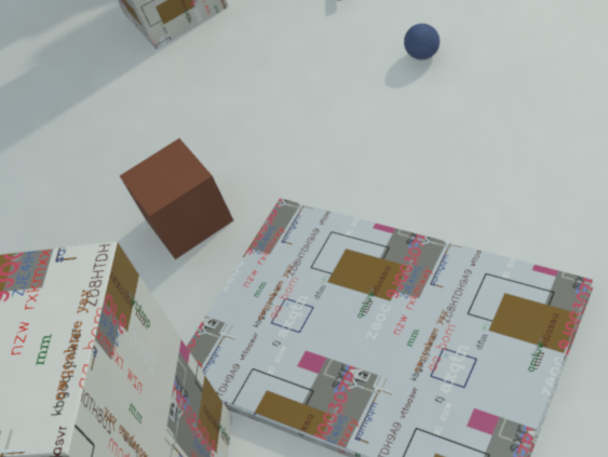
[INFO] the ball at (421, 41) camera distance (cm): 65.3
[INFO] the cube at (177, 198) camera depth (cm): 58.1
[INFO] distance the ball at (421, 41) to the book at (393, 348) (cm): 24.4
[INFO] Euclidean distance the cube at (177, 198) to the surface at (150, 12) (cm): 22.2
